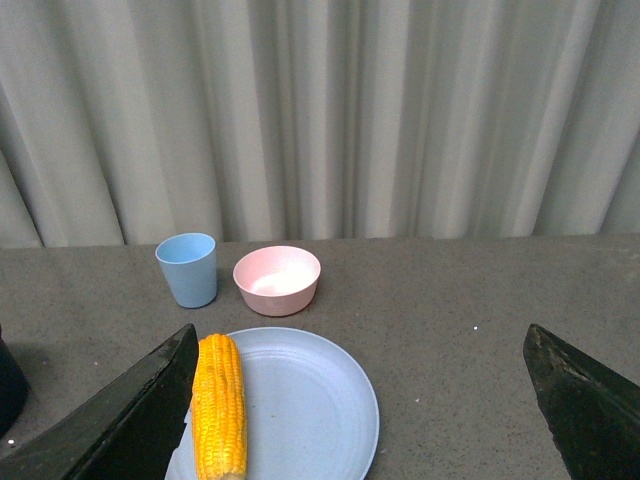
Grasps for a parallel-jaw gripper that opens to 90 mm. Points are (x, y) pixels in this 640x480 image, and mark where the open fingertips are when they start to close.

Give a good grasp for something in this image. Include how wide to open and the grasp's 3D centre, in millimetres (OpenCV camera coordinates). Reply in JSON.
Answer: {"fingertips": [[160, 287], [226, 269]], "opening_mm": 87, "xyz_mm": [-166, 44, 524]}

